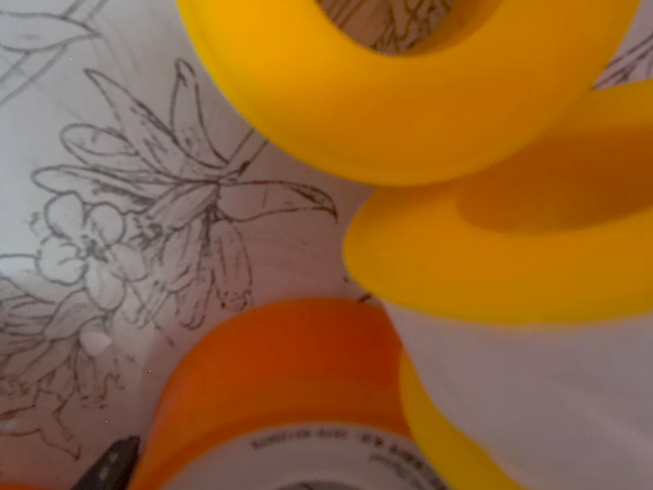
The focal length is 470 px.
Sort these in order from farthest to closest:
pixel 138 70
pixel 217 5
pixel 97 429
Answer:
pixel 97 429, pixel 138 70, pixel 217 5

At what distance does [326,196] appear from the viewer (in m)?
0.088

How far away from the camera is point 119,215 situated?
87 mm

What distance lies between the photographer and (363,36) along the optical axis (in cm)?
7.8

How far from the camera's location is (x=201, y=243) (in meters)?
0.090

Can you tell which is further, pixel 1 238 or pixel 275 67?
pixel 1 238

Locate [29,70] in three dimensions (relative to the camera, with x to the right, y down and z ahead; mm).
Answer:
(-51, -28, 77)

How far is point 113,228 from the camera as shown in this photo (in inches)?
3.46

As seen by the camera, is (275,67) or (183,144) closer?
(275,67)

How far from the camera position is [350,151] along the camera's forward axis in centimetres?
6.0

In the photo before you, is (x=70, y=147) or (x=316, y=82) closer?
(x=316, y=82)

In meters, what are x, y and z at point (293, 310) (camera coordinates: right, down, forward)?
(-0.006, 0.011, 0.091)

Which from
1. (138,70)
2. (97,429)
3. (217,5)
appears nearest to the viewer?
(217,5)

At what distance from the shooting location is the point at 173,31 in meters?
0.076

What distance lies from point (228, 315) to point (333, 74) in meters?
0.054

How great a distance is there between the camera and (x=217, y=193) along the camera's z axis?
0.284 ft

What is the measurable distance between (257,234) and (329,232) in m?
0.014

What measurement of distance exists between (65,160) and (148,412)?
2.01 inches

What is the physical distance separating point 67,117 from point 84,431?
2.43 inches

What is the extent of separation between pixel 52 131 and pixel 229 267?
0.039 metres

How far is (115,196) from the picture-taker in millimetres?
86

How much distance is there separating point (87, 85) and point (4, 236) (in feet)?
0.103

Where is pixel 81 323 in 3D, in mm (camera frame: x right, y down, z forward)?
(-48, 14, 94)
